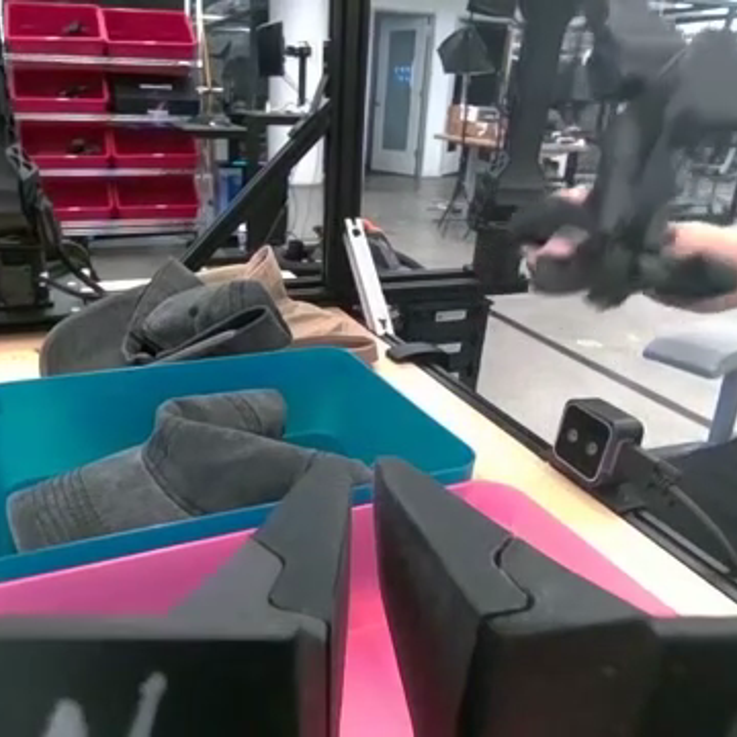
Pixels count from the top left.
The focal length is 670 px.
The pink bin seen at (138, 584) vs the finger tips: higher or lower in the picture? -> lower
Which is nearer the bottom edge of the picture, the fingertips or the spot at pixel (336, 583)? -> the spot at pixel (336, 583)
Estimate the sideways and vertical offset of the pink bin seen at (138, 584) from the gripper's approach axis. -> left by 7.6 cm, then down by 11.2 cm
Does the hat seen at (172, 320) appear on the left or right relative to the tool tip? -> left
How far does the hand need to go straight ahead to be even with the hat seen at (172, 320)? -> 41.9 cm
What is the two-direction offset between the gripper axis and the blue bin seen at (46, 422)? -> left by 17.8 cm, then down by 12.0 cm
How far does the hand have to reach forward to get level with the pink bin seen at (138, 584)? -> 12.0 cm
